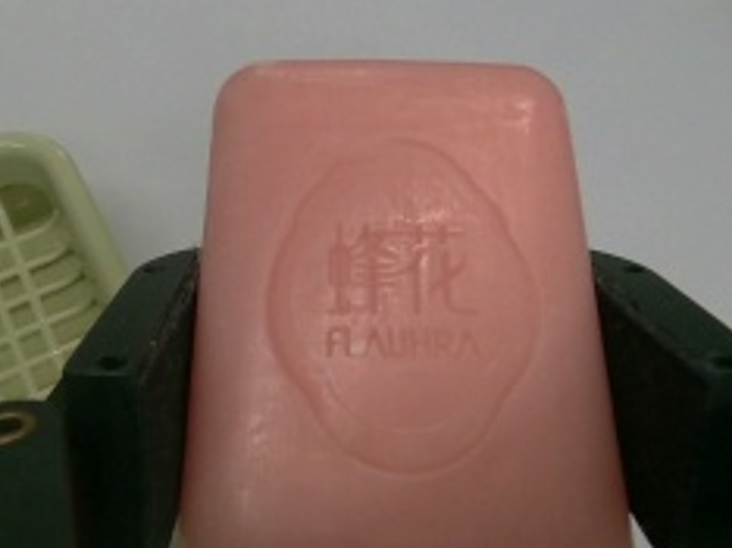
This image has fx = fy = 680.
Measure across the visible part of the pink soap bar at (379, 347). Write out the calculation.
True span ≈ 4.9 cm
Endpoints: (195, 347), (599, 347)
Apparent span = 599 − 195 = 404 px
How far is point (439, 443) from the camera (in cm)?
7.6
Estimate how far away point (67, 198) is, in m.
0.19
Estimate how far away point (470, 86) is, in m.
0.09
